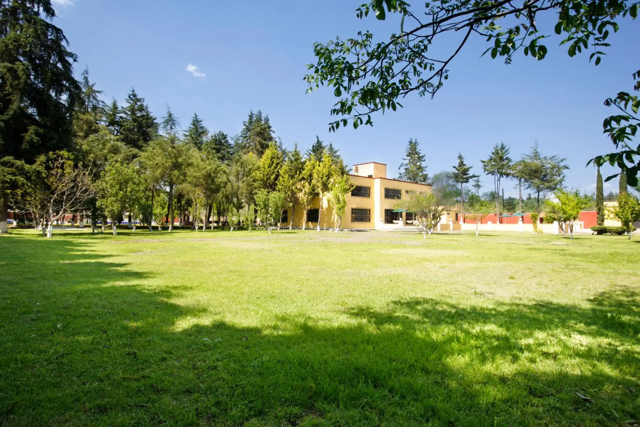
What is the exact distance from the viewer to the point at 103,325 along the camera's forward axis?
3775 mm

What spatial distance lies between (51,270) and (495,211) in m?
70.7

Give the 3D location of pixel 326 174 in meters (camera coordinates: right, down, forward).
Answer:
(0.73, -4.58, 36.41)

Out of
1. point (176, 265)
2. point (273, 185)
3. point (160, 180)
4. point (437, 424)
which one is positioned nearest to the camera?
point (437, 424)

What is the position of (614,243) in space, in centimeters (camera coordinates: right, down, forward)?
(1833, 188, 1948)

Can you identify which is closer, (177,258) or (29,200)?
(177,258)

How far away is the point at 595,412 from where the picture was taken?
7.33 ft

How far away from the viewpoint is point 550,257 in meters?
12.1

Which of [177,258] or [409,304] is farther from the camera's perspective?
[177,258]

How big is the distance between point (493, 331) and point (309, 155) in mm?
48629

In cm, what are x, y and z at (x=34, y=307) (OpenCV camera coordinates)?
(-398, 131, 436)

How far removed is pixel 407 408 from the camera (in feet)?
7.34

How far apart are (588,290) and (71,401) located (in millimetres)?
8406

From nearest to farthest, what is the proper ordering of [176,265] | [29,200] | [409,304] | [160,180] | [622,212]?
1. [409,304]
2. [176,265]
3. [29,200]
4. [622,212]
5. [160,180]

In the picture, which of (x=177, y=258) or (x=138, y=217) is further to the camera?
(x=138, y=217)

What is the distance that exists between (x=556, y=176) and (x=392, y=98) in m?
67.6

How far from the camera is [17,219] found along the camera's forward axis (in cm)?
4109

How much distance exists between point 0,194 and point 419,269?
25.3 meters

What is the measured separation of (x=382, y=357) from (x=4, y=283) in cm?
711

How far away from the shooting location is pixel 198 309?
4602 millimetres

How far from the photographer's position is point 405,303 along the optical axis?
523cm

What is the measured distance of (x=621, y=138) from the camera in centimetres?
215

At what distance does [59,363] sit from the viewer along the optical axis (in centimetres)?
277
